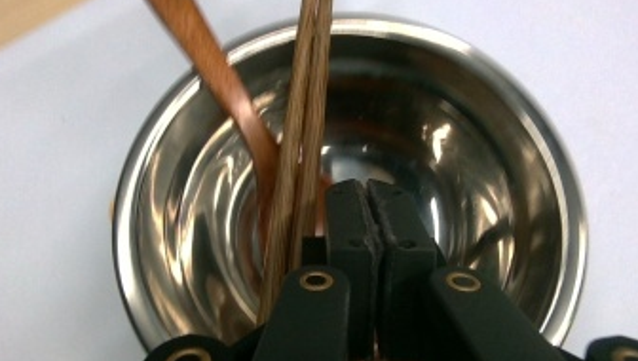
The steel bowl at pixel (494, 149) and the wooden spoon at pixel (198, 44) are 10.4cm apart.
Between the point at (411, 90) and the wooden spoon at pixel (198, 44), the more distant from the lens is the point at (411, 90).
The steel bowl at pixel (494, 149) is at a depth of 13.9cm.
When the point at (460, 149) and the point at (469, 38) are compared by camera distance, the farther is the point at (469, 38).
